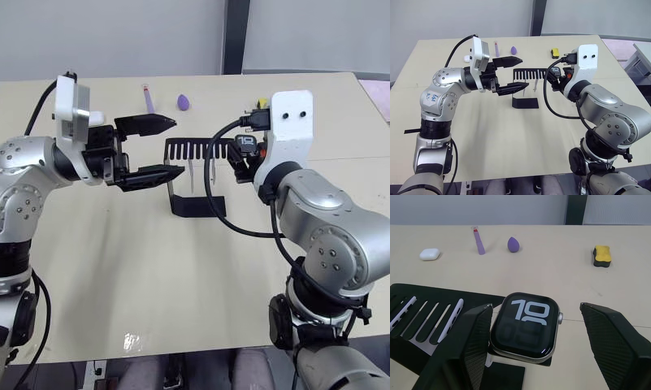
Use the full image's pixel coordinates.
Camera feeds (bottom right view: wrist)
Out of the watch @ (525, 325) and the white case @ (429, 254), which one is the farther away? the white case
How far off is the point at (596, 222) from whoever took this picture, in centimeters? 75.5 cm
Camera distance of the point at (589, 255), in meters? 0.446 m
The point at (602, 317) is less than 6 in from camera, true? yes
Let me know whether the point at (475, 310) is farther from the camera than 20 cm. no
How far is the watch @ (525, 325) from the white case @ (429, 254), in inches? 19.7 in
